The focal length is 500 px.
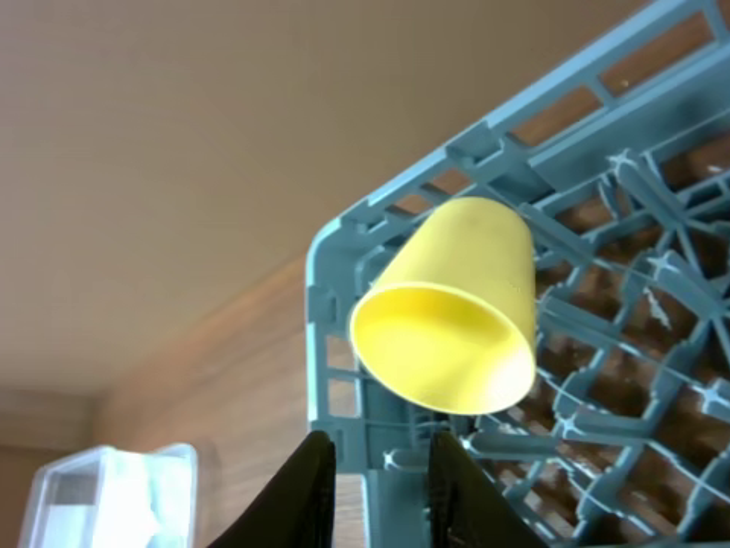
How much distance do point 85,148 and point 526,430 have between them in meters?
0.397

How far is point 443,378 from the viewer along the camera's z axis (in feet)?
0.719

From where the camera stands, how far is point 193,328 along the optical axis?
0.731 meters

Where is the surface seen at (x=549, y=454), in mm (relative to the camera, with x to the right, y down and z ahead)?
(107, 104, 281)

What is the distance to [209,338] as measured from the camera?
688 millimetres

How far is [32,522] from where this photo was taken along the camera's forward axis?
2.432ft

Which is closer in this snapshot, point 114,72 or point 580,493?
point 580,493

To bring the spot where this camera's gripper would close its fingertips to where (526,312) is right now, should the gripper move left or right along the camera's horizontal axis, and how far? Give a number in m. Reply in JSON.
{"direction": "right", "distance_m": 0.060}

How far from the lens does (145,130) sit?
39.0 cm

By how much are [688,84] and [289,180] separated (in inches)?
12.44

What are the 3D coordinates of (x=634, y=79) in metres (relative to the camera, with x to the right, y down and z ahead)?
(0.177, -0.127, 0.315)

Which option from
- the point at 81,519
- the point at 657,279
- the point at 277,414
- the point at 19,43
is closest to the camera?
the point at 657,279

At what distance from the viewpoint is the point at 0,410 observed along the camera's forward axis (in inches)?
38.97

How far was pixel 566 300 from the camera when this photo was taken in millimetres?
307

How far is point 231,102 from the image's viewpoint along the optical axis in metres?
0.371

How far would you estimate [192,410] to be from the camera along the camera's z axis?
66.5 cm

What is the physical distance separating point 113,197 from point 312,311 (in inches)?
9.66

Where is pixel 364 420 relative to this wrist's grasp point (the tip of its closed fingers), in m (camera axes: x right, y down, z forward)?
(-0.003, 0.066, 0.243)

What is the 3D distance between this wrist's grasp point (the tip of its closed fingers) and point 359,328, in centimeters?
11.5

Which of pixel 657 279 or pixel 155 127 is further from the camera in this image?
pixel 155 127

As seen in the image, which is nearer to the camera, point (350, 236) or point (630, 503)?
point (630, 503)

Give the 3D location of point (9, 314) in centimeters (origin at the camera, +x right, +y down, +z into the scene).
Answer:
(-47.0, 5.3, 66.3)

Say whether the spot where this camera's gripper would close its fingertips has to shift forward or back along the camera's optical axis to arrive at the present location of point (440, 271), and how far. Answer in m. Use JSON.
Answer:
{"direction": "forward", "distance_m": 0.091}

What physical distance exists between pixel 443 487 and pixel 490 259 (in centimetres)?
13.2

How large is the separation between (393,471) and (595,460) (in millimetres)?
131

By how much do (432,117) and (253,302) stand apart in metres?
0.336

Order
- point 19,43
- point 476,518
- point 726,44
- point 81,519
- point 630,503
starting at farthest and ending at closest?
point 81,519 → point 19,43 → point 630,503 → point 726,44 → point 476,518
